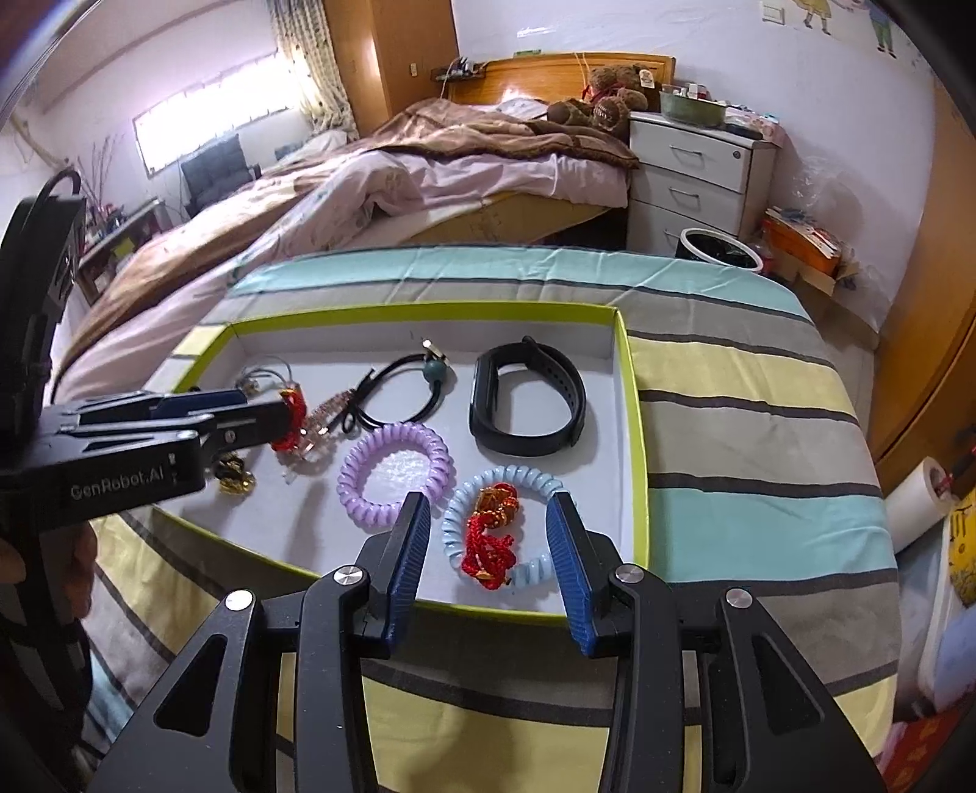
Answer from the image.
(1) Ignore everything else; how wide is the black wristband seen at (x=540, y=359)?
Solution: My estimate is 5.2 centimeters.
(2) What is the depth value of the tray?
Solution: Somewhere near 15.6 centimeters.
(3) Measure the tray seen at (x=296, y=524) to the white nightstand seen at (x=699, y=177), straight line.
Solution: About 118.2 centimeters, straight-line.
